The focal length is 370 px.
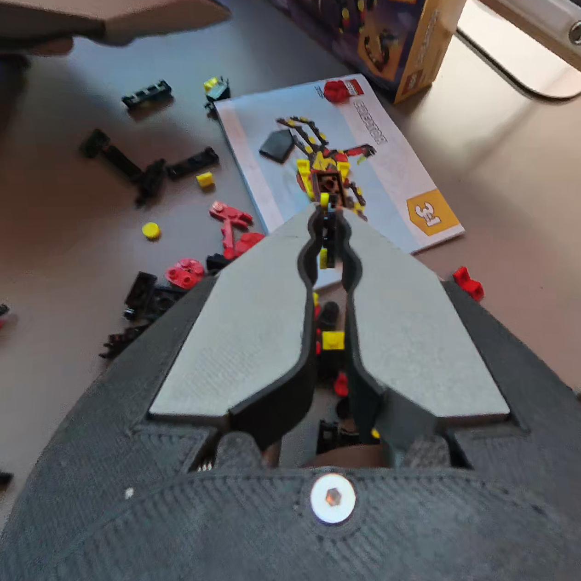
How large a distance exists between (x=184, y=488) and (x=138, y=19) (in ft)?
0.633

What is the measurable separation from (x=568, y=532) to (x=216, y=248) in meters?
0.175

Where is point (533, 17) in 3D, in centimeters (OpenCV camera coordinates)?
(13.1, -14.8, 16.9)

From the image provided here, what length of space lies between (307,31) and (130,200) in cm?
17.8

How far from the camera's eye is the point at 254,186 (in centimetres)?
20.6

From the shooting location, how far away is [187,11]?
171 mm

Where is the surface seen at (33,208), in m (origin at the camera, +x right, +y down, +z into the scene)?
(-0.132, -0.045, 0.205)

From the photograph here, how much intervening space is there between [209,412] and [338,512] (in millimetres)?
27

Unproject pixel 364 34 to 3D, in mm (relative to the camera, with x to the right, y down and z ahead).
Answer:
(47, -163, 211)

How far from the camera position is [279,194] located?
205mm

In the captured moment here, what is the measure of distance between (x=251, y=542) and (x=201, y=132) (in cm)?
22.0

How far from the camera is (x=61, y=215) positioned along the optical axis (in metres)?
0.203

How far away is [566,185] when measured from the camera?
8.34 inches

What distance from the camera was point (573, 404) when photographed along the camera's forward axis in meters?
0.064

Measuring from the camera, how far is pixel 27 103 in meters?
0.228

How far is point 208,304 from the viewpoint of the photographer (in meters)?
0.091

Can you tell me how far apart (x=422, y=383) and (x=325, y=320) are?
0.109m

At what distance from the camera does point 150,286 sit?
0.603ft
